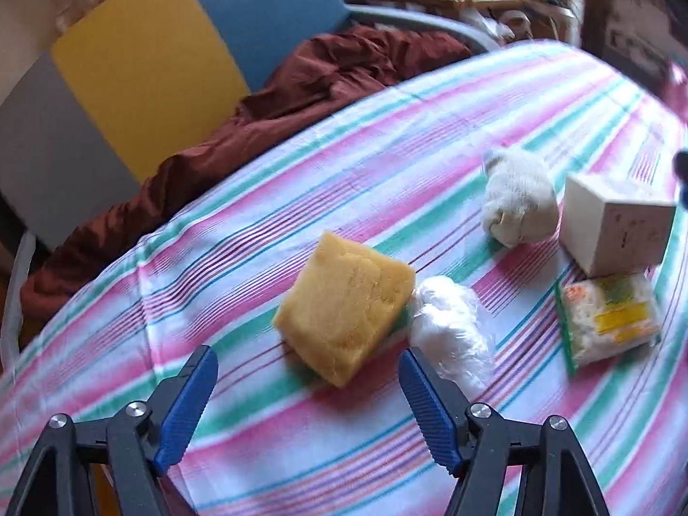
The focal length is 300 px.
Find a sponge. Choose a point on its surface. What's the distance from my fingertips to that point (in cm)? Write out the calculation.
Where the fingertips would meet: pixel (306, 345), depth: about 13.1 cm
Sponge: pixel (350, 292), depth: about 15.0 cm
Forward = object depth - fingertip depth = 15.0 - 13.1 = 1.9 cm
Right of the fingertips: about 2.2 cm
Down from the fingertips: about -2.3 cm
Total distance = sqrt(forward^2 + right^2 + down^2) = sqrt(1.9^2 + 2.2^2 + (-2.3)^2) = 3.7 cm
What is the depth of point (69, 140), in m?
0.516
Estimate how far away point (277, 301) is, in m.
0.196
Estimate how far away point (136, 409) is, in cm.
6.8
